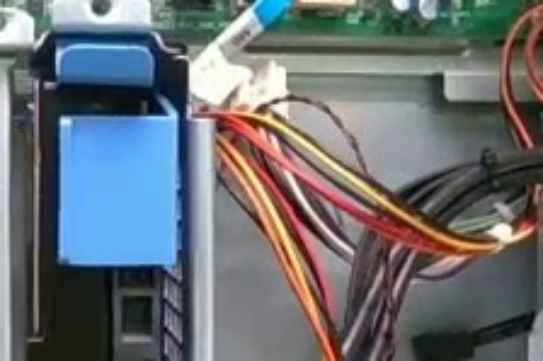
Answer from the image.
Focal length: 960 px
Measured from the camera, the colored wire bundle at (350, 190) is 26cm away.
